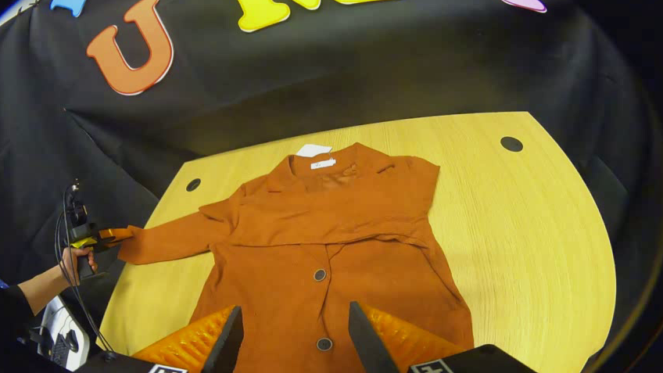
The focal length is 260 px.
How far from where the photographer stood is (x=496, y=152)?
0.466 m

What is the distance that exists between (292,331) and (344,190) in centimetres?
29.8

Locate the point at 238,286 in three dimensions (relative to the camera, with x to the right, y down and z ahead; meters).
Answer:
(-0.154, 0.193, 0.375)

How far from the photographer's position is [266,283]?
1.220 feet

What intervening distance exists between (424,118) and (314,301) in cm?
54.7

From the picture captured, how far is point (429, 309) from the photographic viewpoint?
0.286 meters

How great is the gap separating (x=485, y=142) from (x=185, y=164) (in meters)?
0.917

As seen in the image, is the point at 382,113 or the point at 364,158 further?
the point at 382,113

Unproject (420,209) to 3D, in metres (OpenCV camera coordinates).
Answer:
(0.149, 0.042, 0.400)

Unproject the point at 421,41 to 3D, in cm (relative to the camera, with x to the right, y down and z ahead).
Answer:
(20.4, -34.9, 42.9)

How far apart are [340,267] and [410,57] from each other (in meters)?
0.497

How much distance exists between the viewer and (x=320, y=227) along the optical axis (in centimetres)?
42.7

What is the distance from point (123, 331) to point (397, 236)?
643 mm

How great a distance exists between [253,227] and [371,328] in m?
0.410

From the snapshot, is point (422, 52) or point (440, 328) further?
point (422, 52)

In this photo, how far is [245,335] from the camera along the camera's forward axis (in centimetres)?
30.3

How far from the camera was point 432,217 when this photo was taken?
0.400 metres

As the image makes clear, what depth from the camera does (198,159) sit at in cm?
77.3

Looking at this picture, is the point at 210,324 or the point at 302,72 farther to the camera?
the point at 302,72

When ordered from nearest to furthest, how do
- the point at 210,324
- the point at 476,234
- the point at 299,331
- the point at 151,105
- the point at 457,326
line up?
the point at 210,324, the point at 457,326, the point at 299,331, the point at 476,234, the point at 151,105

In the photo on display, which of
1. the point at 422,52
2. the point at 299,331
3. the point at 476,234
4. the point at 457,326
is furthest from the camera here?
the point at 422,52

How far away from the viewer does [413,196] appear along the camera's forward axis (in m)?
0.424

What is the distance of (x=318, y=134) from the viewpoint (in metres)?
0.675
